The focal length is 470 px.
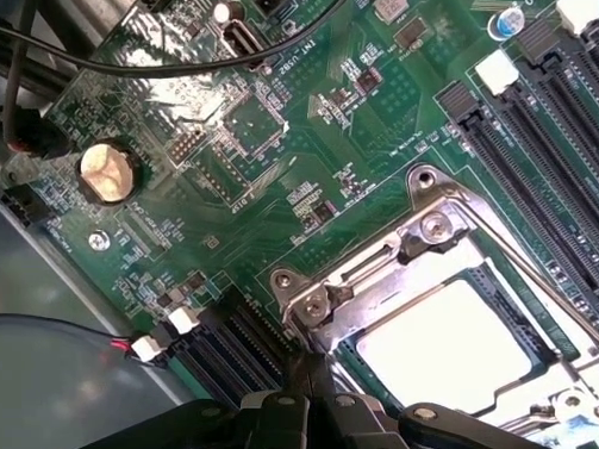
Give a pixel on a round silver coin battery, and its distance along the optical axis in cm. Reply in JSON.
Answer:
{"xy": [110, 173], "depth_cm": 15.6}

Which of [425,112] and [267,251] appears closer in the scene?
[425,112]

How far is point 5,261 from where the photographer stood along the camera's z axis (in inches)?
6.11

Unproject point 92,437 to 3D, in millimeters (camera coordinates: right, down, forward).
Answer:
(-66, 68, 142)

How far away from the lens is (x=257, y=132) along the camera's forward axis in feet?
0.486

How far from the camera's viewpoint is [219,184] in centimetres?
15.6

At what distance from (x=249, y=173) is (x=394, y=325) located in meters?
0.068

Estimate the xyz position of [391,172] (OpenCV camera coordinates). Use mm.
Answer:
(27, -16, 144)

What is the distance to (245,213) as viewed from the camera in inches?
6.19

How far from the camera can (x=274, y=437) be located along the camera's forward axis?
0.090m

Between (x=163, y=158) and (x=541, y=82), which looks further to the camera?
(x=163, y=158)

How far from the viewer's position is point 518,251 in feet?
0.467

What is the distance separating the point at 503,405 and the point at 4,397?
0.504 feet

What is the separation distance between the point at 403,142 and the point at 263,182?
4.5 centimetres

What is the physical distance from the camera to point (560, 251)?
13.9 cm

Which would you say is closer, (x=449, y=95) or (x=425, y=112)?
(x=449, y=95)

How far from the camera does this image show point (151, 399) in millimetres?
171

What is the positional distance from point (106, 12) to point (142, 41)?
2.7 cm

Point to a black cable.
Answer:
(185,67)
